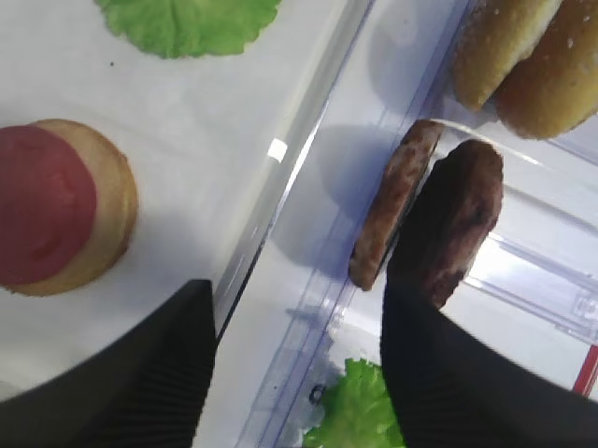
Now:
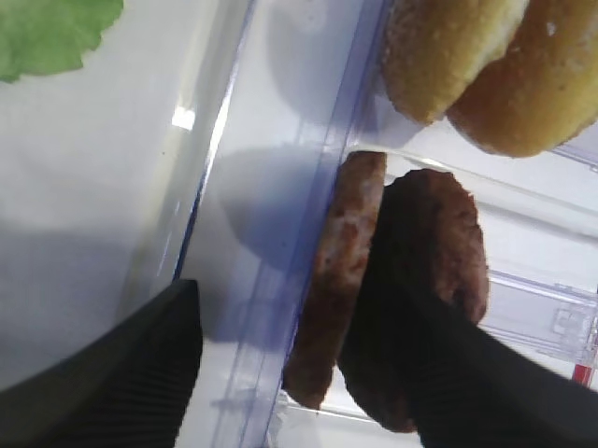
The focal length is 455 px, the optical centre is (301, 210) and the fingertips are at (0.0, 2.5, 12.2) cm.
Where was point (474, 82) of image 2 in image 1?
[510, 73]
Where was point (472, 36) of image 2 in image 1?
[510, 41]
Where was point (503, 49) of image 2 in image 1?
[530, 50]
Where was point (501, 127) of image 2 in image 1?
[530, 114]
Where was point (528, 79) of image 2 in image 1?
[551, 78]
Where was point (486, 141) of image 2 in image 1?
[520, 125]
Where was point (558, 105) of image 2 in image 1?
[570, 96]
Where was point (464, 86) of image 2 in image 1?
[503, 76]
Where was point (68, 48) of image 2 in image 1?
[236, 38]
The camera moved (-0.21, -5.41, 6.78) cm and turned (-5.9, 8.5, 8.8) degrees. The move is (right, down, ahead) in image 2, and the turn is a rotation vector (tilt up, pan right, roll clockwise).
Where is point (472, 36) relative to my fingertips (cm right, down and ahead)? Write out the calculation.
Match in image 1: (510, 41)
Lens distortion: small
Without the rotation = (510, 41) rotated by (5.9, -8.5, -8.8) degrees = (410, -29)
Disparity in y = -29 - 36 = -65 px
Pixels from centre = -29 - 210 = -239 px
Depth = (focal length * move down - pixels from centre * move ahead) / disparity = (455 * (-5.41) - (-239) * 6.78) / (-65) = (-2461.55 - (-1620.42)) / (-65) = -841.13 / (-65) = 12.9 cm
Right of the camera = (x - centre x) * depth / focal length = (472 - 301) * 12.9 / 455 = 4.8 cm
Down from the camera = (y - centre y) * depth / focal length = (36 - 210) * 12.9 / 455 = -4.9 cm
From the fingertips = (right, down, depth) - fingertips = (4.8, -4.9, 12.9) - (0.0, 2.5, 12.2) = (4.8, -7.4, 0.7) cm
Is that point where the fingertips would close? no
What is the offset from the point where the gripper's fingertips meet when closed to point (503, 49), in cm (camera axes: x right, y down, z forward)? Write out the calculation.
Match in image 1: (530, 50)
Lens distortion: small
Without the rotation = (530, 50) rotated by (5.9, -8.5, -8.8) degrees = (429, -22)
Disparity in x = 429 - 503 = -74 px
Pixels from centre = 429 - 301 = 128 px
Depth = (focal length * move right - pixels from centre * move ahead) / disparity = (455 * (-0.21) - 128 * 6.78) / (-74) = (-95.55 - 867.84) / (-74) = -963.39 / (-74) = 13.0 cm
Right of the camera = (x - centre x) * depth / focal length = (503 - 301) * 13.0 / 455 = 5.8 cm
Down from the camera = (y - centre y) * depth / focal length = (49 - 210) * 13.0 / 455 = -4.6 cm
From the fingertips = (right, down, depth) - fingertips = (5.8, -4.6, 13.0) - (0.0, 2.5, 12.2) = (5.8, -7.1, 0.8) cm
Is that point where the fingertips would close? no
